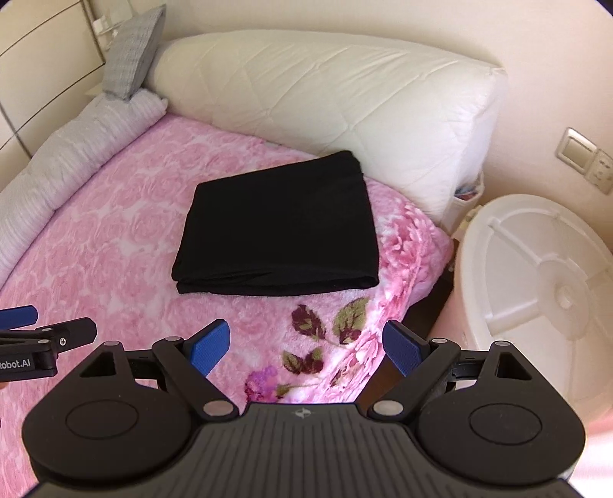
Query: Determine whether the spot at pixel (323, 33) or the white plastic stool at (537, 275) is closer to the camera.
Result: the white plastic stool at (537, 275)
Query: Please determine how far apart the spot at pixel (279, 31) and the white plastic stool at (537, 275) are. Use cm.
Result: around 78.0 cm
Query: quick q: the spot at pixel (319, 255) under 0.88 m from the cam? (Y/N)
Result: Y
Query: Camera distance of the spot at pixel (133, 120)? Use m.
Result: around 0.765 m
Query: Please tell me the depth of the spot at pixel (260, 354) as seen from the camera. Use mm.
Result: around 401 mm
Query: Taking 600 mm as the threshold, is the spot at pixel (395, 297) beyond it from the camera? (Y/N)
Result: N
